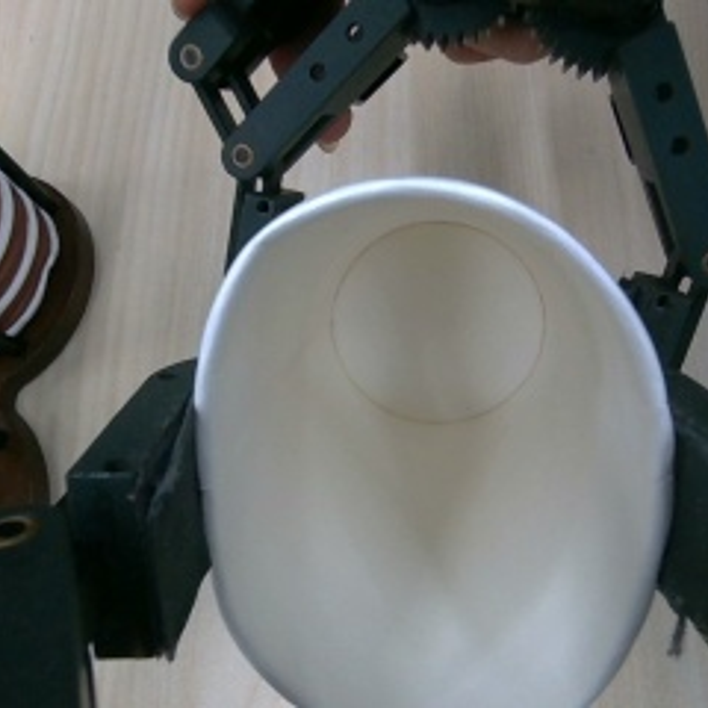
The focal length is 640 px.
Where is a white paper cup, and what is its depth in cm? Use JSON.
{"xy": [435, 426], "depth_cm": 15.2}
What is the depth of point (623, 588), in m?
0.082
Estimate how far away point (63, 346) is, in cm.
26.7
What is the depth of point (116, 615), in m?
0.071
